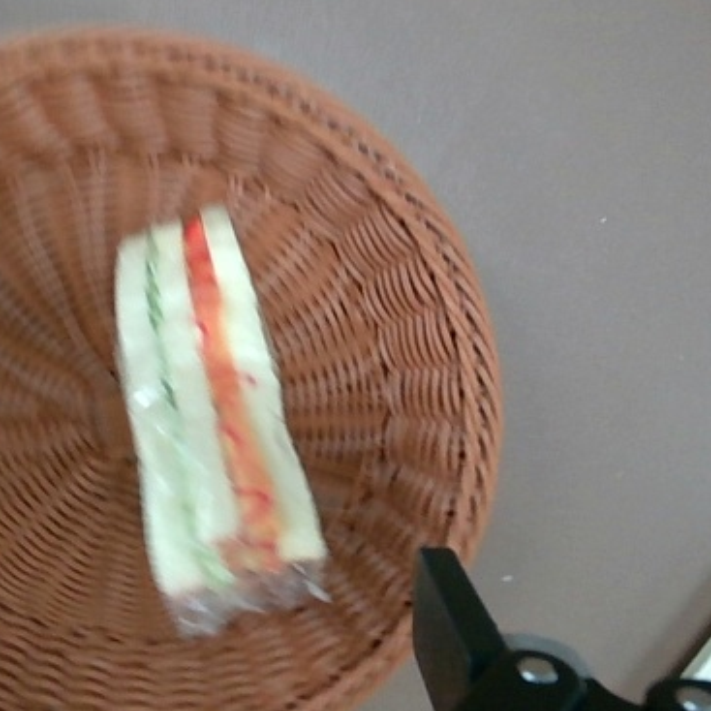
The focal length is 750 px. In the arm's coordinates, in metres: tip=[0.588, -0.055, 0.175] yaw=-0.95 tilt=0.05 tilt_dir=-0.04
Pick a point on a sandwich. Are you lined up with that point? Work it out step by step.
Sandwich: pixel (214, 415)
Spot straight below the gripper: (207, 472)
Offset right in the image ≈ 0.002 m
Offset up in the image ≈ 0.013 m
Image right, in the arm's axes = (cos(yaw), sin(yaw)) = (cos(-0.95), sin(-0.95)) = (0.582, -0.813)
Image up, in the arm's axes = (-sin(yaw), cos(yaw)) = (0.813, 0.582)
Move = offset right × image right + offset up × image up = 0.002 × (0.582, -0.813) + 0.013 × (0.813, 0.582) = (0.012, 0.006) m
Goal = tip + move = (0.588, -0.055) + (0.012, 0.006) = (0.600, -0.049) m
Distance to move = √(0.012² + 0.006²) = 0.013 m
Lined up (within 0.02 m)? 0.013 < 0.02, so yes
